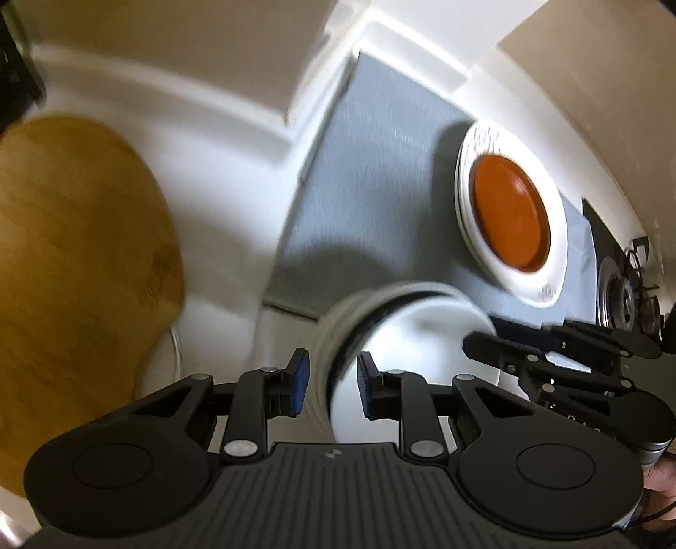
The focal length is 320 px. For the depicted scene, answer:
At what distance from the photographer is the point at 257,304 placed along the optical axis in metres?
0.233

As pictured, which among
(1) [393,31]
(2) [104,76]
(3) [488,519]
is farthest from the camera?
(1) [393,31]

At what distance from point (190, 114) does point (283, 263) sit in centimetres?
14.1

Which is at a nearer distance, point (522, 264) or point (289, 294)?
point (289, 294)

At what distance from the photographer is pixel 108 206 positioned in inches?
7.43

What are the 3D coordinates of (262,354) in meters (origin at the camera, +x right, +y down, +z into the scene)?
(-0.053, 0.052, 0.229)

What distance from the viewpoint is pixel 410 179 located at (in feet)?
0.969

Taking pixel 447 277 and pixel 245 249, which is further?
pixel 447 277

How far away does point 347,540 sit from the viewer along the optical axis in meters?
0.038

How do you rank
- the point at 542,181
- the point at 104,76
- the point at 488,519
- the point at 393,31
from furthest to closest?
the point at 542,181
the point at 393,31
the point at 104,76
the point at 488,519

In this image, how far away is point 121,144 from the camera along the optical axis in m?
0.198

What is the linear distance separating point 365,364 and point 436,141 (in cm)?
28.8

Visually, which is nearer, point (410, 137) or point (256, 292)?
point (256, 292)

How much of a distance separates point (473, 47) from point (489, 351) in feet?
1.112

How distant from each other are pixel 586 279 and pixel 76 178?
0.665 metres

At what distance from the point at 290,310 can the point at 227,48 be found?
0.625 ft

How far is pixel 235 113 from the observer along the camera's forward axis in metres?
0.194

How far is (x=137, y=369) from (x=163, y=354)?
2.3cm

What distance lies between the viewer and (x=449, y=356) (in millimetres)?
185

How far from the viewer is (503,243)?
32.0 cm

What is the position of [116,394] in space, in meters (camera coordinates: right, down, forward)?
(-0.151, 0.077, 0.174)

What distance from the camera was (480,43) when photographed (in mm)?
259

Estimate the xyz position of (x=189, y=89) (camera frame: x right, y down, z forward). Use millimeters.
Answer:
(-105, -141, 182)
